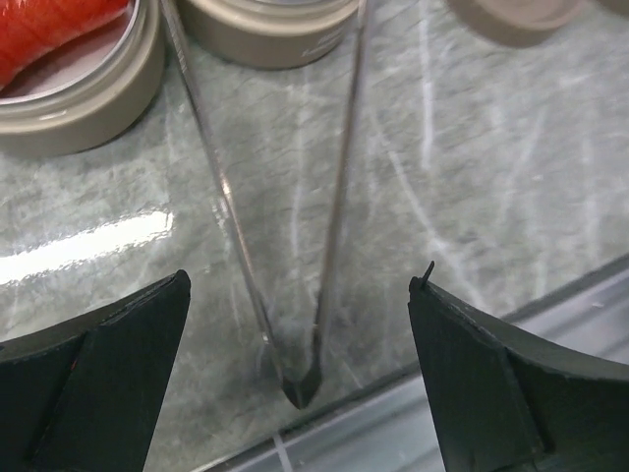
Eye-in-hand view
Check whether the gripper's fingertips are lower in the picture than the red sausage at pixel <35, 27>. Yes.
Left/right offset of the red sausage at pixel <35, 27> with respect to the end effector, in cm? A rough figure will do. Best guess: 12 cm left.
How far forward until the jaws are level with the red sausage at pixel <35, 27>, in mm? Approx. 93 mm.
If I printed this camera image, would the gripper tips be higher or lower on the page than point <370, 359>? In the camera image, the gripper tips appear higher than point <370, 359>.
